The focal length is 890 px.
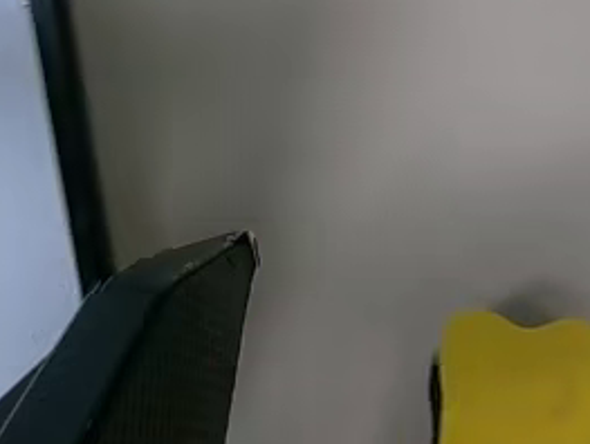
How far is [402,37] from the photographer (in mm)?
176

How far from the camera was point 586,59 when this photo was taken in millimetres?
174

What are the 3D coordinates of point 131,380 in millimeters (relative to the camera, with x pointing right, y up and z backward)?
(-12, -12, -71)

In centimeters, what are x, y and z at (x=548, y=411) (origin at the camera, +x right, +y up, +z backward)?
(4.8, -3.7, -16.6)

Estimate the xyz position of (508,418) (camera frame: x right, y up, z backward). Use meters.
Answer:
(0.041, -0.038, -0.167)

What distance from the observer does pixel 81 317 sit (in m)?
0.08

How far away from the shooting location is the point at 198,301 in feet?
0.28

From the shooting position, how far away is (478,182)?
0.18 metres

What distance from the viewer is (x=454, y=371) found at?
16.9 centimetres

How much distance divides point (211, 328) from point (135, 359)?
0.02 m

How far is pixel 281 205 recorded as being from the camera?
0.608 feet

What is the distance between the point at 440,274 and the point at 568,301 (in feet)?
0.09

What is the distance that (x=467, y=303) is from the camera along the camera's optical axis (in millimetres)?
190

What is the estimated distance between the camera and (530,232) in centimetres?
18.4
